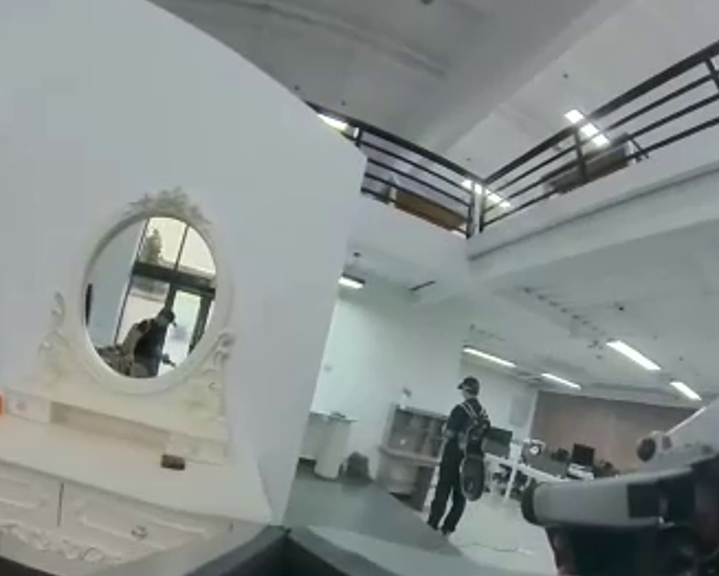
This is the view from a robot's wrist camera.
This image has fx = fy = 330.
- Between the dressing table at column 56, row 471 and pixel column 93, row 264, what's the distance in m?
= 0.72
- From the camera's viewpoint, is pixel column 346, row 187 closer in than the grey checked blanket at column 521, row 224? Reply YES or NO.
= Grey checked blanket not visible
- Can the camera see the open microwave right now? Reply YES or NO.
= NO
